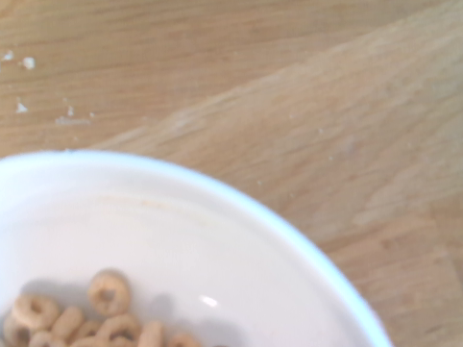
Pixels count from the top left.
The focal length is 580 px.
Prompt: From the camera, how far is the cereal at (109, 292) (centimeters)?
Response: Its depth is about 16.1 centimetres.

